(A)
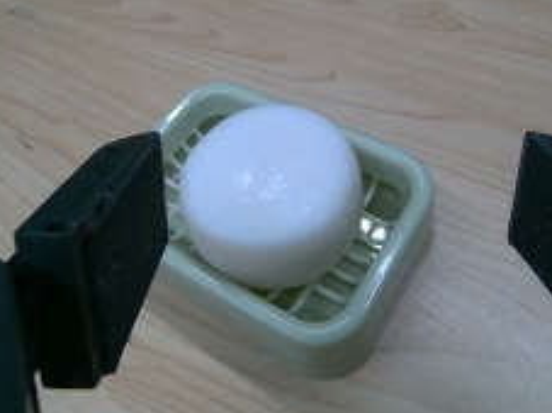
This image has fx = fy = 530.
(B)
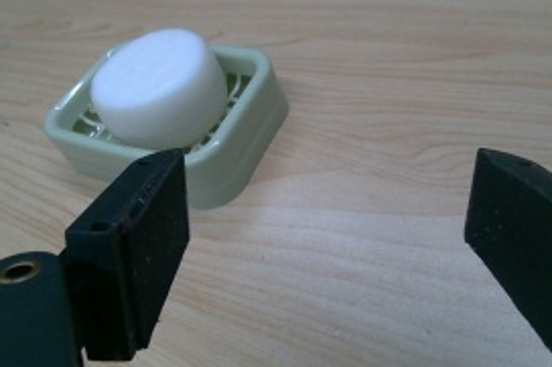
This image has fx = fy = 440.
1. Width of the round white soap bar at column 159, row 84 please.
It's about 6.3 cm across.
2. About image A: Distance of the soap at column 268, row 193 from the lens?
I'd estimate 17.9 cm.
